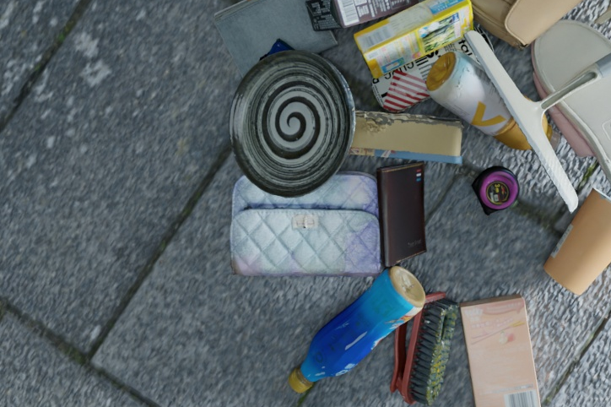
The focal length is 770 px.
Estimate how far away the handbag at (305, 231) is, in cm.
98.0
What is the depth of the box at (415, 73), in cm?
98.2
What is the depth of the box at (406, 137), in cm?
96.7
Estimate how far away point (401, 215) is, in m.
0.96
